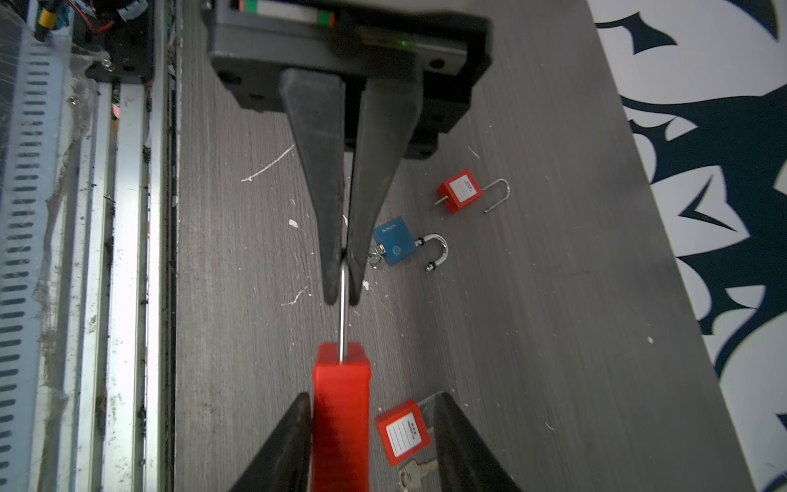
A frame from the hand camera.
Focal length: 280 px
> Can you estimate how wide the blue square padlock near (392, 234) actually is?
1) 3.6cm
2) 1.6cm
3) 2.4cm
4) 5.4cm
1)
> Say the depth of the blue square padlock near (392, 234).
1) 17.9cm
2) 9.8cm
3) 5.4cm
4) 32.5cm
4)
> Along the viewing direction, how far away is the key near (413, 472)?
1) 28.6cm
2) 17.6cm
1)
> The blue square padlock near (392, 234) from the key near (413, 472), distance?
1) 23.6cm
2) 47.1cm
1)
